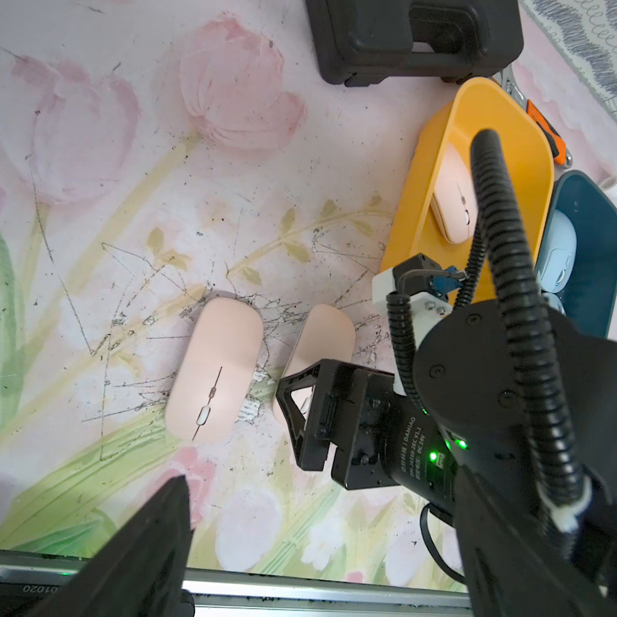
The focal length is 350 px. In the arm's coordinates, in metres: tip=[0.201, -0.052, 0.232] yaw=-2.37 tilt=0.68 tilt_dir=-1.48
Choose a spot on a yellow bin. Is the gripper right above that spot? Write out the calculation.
Yellow bin: at (484, 108)
Spot straight below the gripper: (211, 379)
Gap right in the image: about 0.273 m
Gap up in the image: about 0.255 m
Image right, in the arm's axes = (cos(yaw), sin(yaw)) = (cos(-2.37), sin(-2.37)) = (-0.717, -0.697)
Image up, in the arm's axes = (-sin(yaw), cos(yaw)) = (0.697, -0.717)
Move = gap right * image right + gap up * image up = 0.273 * (-0.717, -0.697) + 0.255 * (0.697, -0.717) = (-0.018, -0.373) m
Target = tip + move = (0.201, -0.052) + (-0.018, -0.373) = (0.183, -0.425) m
Distance to move = sqrt((-0.018)^2 + (-0.373)^2) = 0.373 m
Lined up (within 0.02 m)? 0.373 >= 0.02, so no
